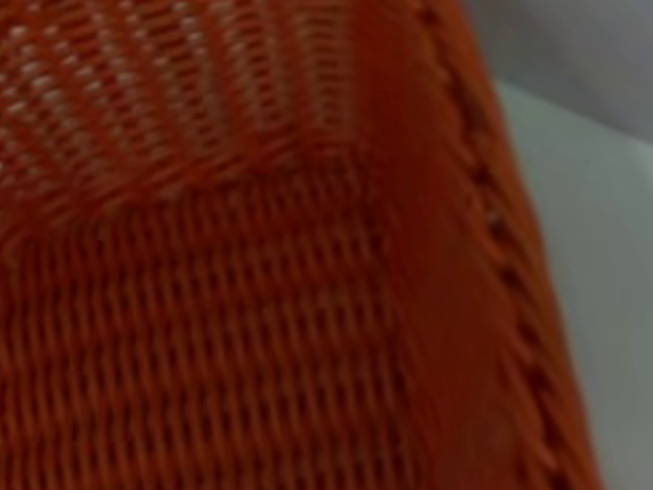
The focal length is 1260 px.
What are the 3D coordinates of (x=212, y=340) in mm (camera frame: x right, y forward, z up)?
(-36, 402, -30)

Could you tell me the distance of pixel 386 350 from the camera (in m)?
0.38

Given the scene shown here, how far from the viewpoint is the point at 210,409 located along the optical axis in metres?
0.39

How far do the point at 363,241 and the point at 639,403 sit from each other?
10.0 centimetres

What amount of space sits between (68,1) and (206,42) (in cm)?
4.1

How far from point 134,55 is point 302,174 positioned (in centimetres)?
6.9

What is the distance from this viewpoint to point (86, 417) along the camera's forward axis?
15.72 inches

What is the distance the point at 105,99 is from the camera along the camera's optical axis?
395 mm

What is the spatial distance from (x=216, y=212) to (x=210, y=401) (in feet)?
0.22

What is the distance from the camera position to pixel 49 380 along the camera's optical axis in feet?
1.35

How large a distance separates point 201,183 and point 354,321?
0.249 ft

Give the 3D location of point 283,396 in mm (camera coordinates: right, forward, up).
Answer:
(-13, 385, -46)

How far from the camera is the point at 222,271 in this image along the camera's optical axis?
41.1cm

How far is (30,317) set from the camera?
1.388 feet

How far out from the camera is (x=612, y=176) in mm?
393

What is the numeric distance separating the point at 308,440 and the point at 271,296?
0.05 meters

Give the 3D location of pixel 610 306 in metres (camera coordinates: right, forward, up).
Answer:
(0.085, 0.374, -0.018)

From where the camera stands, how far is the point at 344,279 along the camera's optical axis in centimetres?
39.7
